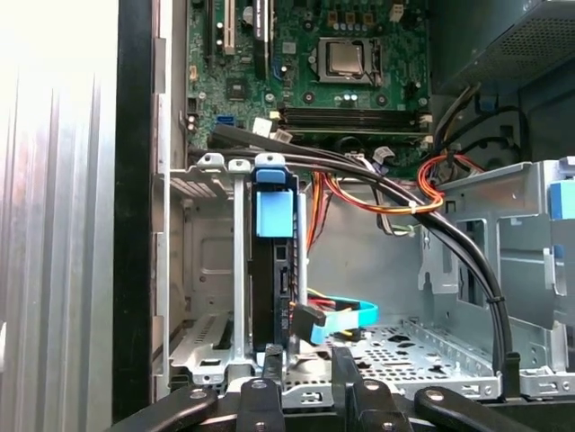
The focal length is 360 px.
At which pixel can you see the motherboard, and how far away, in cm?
(306, 54), 35.6 cm

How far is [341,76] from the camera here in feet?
1.15

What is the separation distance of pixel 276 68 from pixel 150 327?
266mm

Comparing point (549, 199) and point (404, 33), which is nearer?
point (549, 199)

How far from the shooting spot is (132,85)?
0.18 m

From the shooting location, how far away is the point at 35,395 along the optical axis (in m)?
0.34

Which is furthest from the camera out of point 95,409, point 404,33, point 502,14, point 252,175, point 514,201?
point 404,33

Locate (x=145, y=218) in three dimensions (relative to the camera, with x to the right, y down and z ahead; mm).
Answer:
(-74, -1, 183)

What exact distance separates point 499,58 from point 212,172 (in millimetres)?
265

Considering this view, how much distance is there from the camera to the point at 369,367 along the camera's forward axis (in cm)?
25.0

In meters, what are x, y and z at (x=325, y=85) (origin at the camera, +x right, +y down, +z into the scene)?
(0.038, -0.136, 0.355)

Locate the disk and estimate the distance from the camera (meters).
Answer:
[272, 271], 0.208 meters

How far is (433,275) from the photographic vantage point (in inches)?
12.27

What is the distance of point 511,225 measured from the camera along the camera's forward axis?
24.4 centimetres

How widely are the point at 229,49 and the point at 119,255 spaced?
24.2cm

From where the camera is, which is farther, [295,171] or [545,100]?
[545,100]

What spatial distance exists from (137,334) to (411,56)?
14.08 inches

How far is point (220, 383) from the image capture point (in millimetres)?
197

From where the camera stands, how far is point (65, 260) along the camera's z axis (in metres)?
0.35
